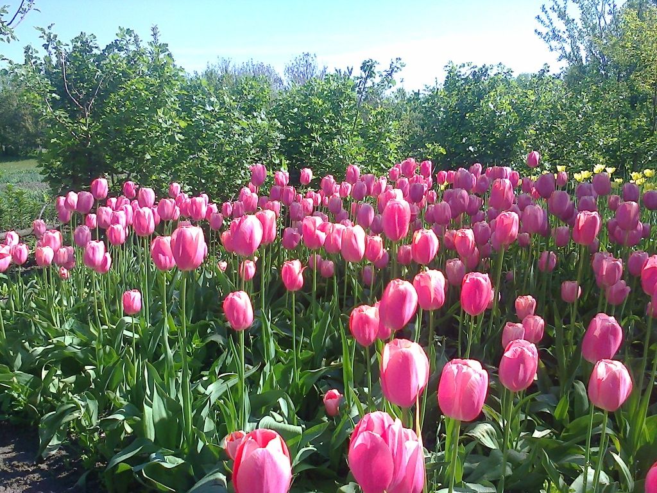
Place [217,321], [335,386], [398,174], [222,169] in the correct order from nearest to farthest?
1. [335,386]
2. [217,321]
3. [398,174]
4. [222,169]

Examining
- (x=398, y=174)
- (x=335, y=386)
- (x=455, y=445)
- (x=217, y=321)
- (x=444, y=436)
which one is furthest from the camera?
(x=398, y=174)

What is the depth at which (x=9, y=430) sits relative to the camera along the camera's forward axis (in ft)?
8.41

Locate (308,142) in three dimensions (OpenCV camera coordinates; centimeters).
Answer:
(-23, -125, 661)

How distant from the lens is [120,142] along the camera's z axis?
220 inches

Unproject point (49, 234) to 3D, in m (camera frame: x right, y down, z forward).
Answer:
(-1.48, -0.06, 2.93)

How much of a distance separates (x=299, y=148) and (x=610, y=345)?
5.62 metres

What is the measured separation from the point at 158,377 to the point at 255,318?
3.04 feet

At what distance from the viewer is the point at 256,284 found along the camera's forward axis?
139 inches

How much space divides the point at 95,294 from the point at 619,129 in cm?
790

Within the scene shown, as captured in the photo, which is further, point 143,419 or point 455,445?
point 143,419

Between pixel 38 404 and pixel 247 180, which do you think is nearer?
pixel 38 404

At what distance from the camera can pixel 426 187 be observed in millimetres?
3605

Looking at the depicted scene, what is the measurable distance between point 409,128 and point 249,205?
24.9 feet

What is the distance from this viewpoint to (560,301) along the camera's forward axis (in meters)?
3.07

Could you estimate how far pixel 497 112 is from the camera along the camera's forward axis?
7980 millimetres

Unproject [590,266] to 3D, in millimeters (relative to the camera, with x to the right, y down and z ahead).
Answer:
(1516, 117, 3193)

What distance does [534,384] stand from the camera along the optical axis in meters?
2.39

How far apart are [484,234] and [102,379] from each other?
5.93ft

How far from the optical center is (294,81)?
845 cm

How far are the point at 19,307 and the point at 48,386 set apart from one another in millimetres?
1048

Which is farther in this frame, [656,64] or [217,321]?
[656,64]

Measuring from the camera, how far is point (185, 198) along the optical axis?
10.9 feet
